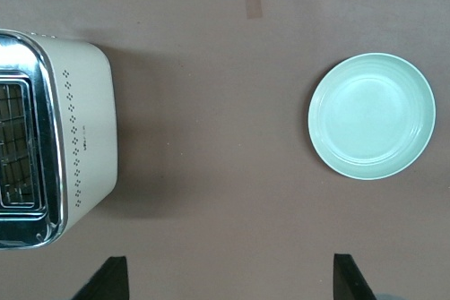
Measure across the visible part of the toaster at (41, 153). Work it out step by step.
Actual size ≈ 24.0 cm
Edges: (41, 36), (41, 245)
Size in pixels = 245 - 36 = 209 px
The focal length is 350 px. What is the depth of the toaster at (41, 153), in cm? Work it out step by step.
Depth = focal length × actual size / size in pixels = 350 × 24.0 / 209 = 40.2 cm
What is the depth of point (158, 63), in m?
0.54
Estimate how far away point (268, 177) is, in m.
0.57
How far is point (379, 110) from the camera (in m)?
0.55
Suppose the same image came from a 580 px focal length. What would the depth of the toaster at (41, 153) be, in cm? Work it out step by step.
Depth = focal length × actual size / size in pixels = 580 × 24.0 / 209 = 66.6 cm
